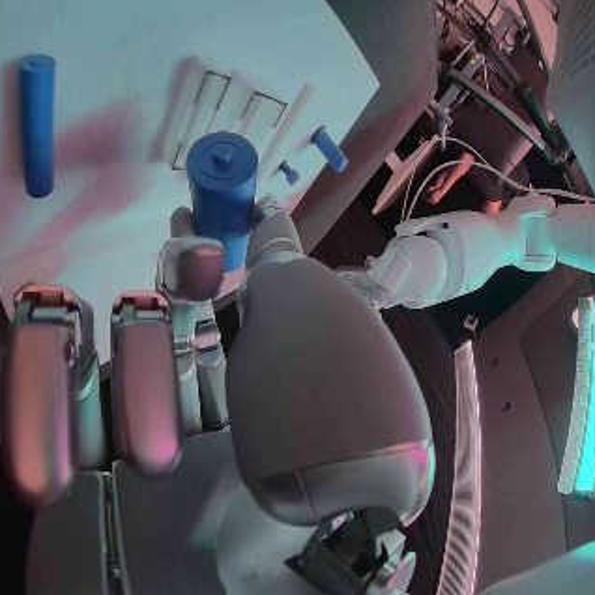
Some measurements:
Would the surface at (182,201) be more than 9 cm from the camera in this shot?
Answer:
yes
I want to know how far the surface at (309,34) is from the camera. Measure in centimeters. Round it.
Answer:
Roughly 15 cm from the viewpoint.
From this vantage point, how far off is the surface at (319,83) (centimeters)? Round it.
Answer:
Around 20 cm.
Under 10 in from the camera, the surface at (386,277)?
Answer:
no
